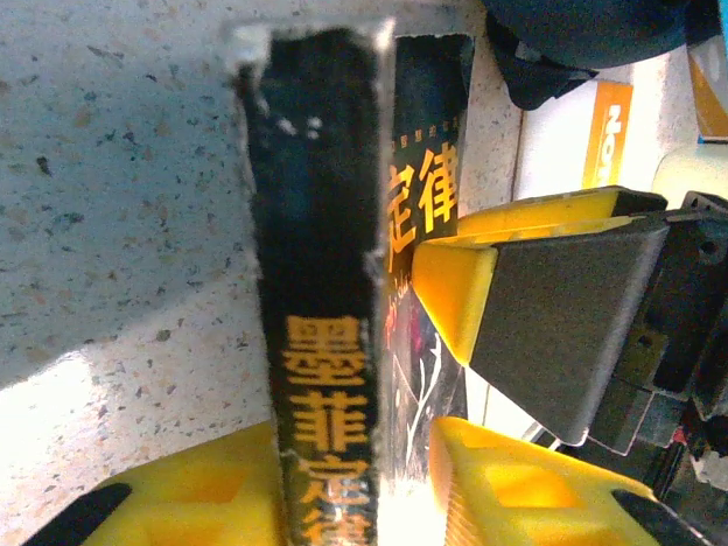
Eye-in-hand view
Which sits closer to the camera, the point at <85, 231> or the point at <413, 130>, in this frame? point at <85, 231>
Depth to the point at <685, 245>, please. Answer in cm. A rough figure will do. 10
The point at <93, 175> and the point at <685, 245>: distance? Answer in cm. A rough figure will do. 13
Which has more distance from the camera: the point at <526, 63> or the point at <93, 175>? point at <526, 63>
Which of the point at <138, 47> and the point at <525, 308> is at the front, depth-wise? point at <138, 47>
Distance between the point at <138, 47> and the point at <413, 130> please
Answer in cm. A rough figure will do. 7
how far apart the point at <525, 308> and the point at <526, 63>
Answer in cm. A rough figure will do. 11
